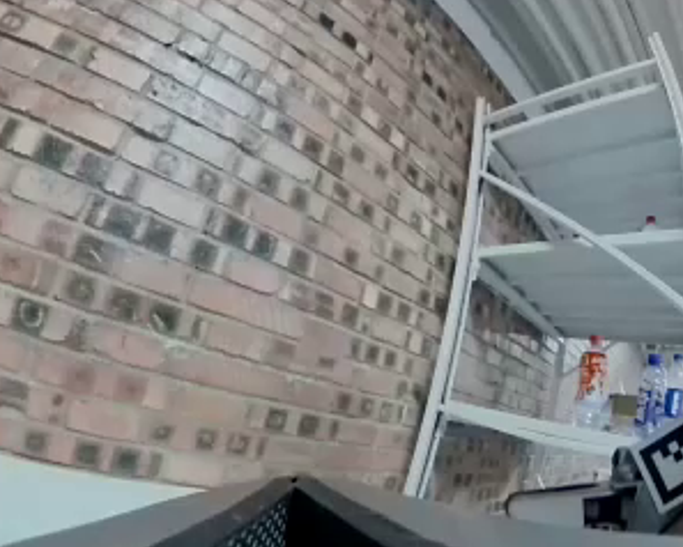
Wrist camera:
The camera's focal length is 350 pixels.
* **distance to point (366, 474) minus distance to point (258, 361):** 6.2 in
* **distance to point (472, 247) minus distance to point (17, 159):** 24.0 in
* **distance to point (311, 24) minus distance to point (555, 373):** -31.3 in
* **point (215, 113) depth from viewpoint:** 23.4 in
